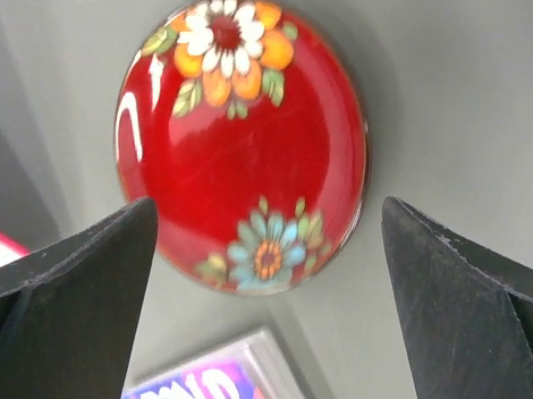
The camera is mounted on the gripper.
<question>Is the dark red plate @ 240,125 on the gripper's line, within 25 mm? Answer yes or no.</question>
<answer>No</answer>
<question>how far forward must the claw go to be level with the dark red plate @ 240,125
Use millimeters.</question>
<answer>80</answer>
